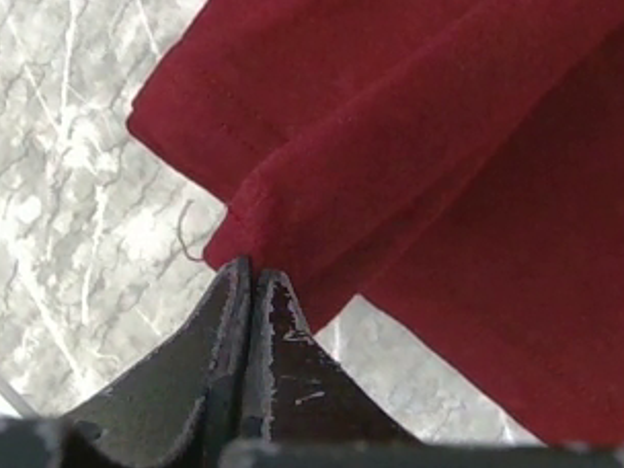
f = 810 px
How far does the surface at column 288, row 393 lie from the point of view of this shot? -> 8.9 cm
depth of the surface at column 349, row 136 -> 16.0 cm
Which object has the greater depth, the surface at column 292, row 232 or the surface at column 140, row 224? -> the surface at column 140, row 224
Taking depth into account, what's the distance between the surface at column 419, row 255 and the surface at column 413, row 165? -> 5.9 cm
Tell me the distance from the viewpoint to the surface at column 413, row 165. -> 16.4 cm
